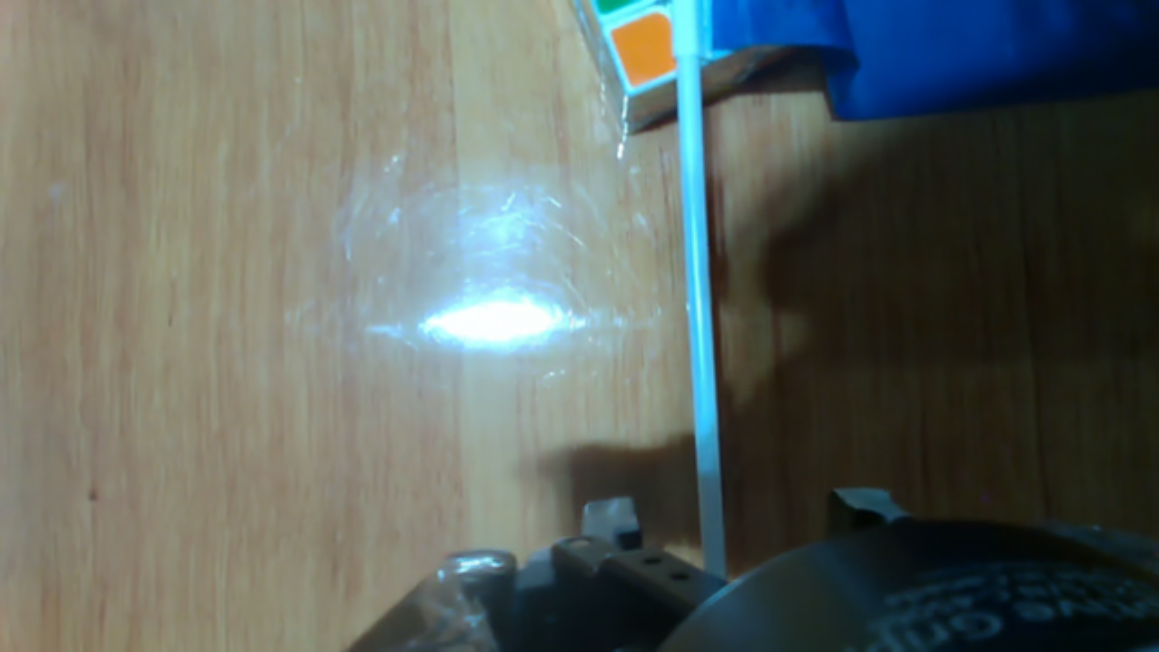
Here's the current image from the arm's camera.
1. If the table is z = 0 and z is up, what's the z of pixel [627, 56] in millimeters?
54mm
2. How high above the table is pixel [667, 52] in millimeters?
55mm
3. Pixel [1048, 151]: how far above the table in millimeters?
0mm
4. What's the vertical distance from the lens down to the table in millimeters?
262mm
